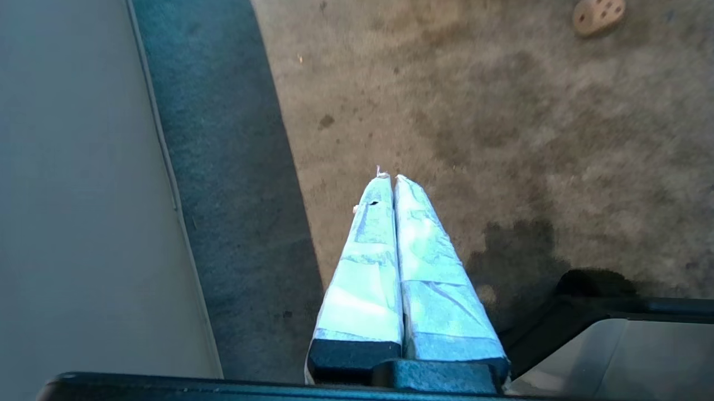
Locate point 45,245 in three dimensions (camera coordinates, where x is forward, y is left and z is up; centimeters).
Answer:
(24.1, 21.0, -2.6)

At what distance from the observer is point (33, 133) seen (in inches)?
9.96

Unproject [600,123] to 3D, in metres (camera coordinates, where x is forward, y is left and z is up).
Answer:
(0.587, -0.397, 0.137)

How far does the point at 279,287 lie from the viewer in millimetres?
615

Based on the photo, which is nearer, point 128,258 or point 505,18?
point 128,258

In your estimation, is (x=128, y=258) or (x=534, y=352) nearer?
(x=128, y=258)

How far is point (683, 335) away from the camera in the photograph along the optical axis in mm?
355

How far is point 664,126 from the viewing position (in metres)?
0.58

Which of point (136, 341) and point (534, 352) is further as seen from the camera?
point (534, 352)

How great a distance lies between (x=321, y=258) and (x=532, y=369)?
352mm

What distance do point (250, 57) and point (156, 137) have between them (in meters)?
0.24

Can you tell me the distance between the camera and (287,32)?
1.957 feet

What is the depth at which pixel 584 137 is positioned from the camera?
0.59 m

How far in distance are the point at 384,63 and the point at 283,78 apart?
0.17 meters

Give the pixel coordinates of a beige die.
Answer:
(598, 15)

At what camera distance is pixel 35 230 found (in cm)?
23.7

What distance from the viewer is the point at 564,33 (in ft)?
1.91

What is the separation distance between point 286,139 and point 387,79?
195mm
